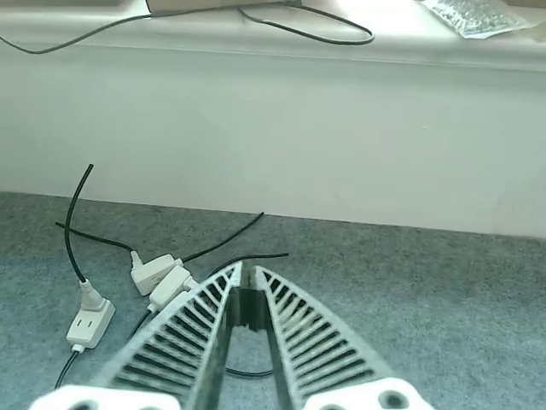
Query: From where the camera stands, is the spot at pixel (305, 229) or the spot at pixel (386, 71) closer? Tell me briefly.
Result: Looks like the spot at pixel (386, 71).
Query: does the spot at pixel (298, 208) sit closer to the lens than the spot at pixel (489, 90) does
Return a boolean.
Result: False
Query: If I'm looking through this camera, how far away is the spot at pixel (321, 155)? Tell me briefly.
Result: About 0.447 m.
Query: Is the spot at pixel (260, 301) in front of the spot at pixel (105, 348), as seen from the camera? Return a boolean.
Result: True
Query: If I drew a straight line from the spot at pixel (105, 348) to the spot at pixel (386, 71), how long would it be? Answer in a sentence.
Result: It comes to 0.399 m.
